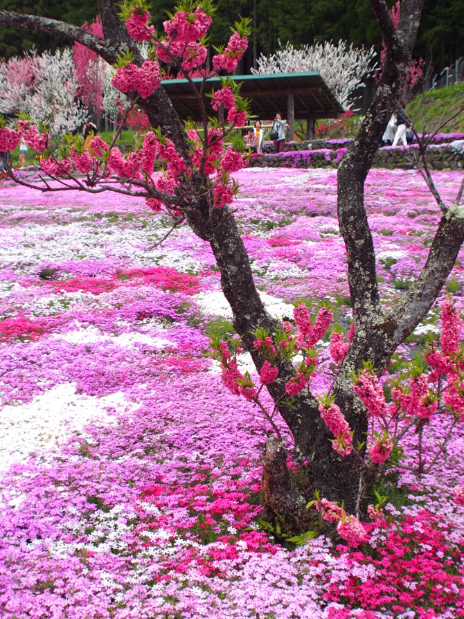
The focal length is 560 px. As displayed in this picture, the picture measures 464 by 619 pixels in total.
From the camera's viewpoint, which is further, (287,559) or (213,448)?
(213,448)

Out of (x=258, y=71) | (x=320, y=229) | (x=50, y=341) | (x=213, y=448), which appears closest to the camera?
(x=213, y=448)

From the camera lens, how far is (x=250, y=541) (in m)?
4.81

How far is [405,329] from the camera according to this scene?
4.96 meters

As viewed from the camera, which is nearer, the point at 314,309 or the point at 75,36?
the point at 75,36

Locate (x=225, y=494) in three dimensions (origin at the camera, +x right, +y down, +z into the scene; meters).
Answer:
(-0.06, 1.79, 5.38)

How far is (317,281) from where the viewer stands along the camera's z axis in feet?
37.8

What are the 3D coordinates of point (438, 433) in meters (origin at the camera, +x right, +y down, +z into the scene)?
(2.37, 1.42, 6.38)

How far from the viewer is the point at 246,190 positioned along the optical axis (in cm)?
2191

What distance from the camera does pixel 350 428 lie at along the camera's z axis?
4.91 meters

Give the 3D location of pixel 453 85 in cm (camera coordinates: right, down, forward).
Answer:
(1521, -1540, 3824)

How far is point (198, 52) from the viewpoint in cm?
444

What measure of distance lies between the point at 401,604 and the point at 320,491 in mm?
1095

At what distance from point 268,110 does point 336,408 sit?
112 feet

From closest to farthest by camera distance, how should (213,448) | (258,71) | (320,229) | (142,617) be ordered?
(142,617) < (213,448) < (320,229) < (258,71)

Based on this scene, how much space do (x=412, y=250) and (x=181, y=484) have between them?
9419 millimetres

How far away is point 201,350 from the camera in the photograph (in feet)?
28.6

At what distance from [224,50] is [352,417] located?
10.5ft

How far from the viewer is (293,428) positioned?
5391mm

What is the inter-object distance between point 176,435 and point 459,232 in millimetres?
3774

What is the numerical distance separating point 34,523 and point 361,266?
376 cm

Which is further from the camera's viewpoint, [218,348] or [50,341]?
[50,341]

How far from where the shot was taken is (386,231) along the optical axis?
14919 millimetres
